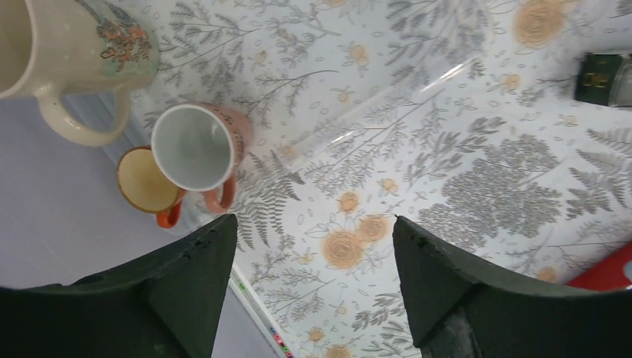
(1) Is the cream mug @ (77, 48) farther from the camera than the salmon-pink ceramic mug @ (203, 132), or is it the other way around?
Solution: salmon-pink ceramic mug
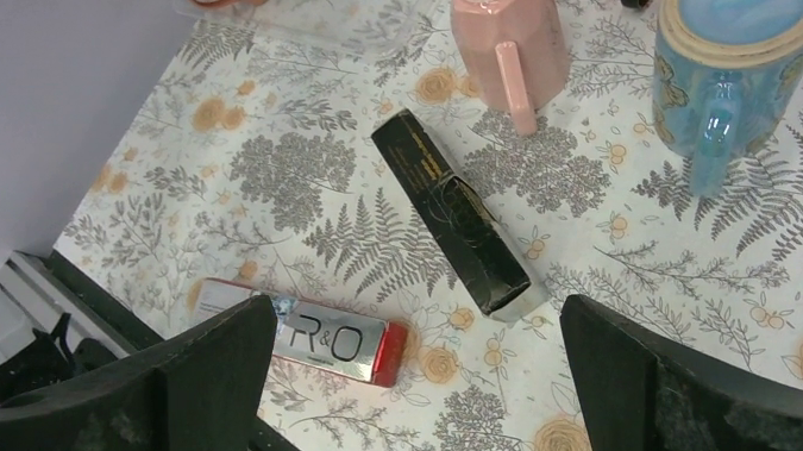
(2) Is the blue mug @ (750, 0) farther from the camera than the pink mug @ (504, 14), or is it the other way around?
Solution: pink mug
